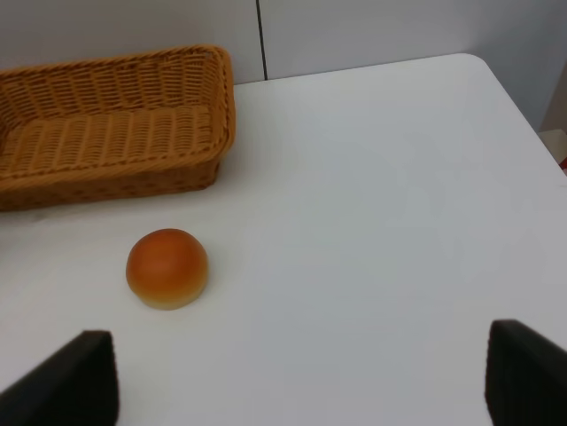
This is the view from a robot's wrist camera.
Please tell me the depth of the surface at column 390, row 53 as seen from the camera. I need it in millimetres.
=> Roughly 655 mm.
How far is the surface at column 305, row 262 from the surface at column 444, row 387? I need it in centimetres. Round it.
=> Somewhere around 15 cm.
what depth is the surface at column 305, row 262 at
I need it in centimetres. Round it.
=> Estimated at 47 cm.
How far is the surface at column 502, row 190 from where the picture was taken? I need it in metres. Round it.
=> Depth: 0.51 m.
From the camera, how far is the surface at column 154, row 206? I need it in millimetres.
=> Somewhere near 533 mm.
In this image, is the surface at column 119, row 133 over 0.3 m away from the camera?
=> yes
